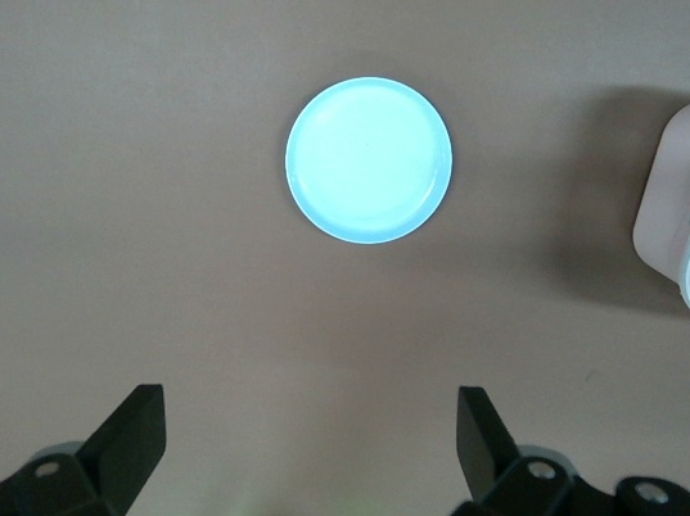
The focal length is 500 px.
The alignment correction needed for the blue plate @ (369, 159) in the end effector's frame is 1.6 in right and 4.0 in up.
The blue plate lies ahead of the gripper tips, along the gripper axis, by 16.3 in.
